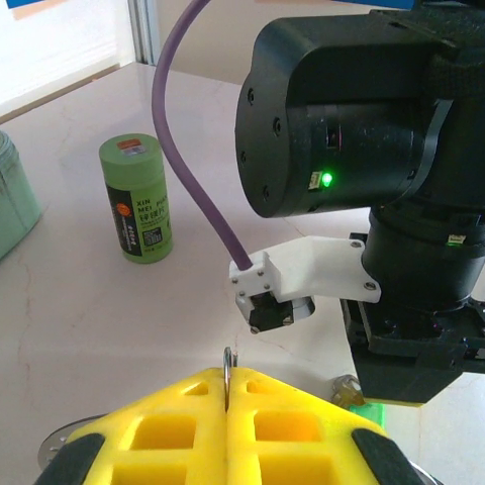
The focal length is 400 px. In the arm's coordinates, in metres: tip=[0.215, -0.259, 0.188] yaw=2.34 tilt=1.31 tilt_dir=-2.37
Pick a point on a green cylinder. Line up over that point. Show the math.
Green cylinder: at (138, 200)
Where the gripper would land: below the image
Error right in the image ≈ -0.071 m
Error up in the image ≈ 0.217 m
Image right, in the arm's axes = (cos(yaw), sin(yaw)) = (cos(2.34), sin(2.34)) = (-0.696, 0.718)
Image up, in the arm's axes = (-sin(yaw), cos(yaw)) = (-0.718, -0.696)
Move = error right × image right + error up × image up = -0.071 × (-0.696, 0.718) + 0.217 × (-0.718, -0.696) = (-0.106, -0.202) m
Goal = tip + move = (0.215, -0.259) + (-0.106, -0.202) = (0.109, -0.461) m
Distance to move = √((-0.106)² + (-0.202)²) = 0.228 m
Lined up before the move (within 0.02 m)? 0.228 ≥ 0.02, so no
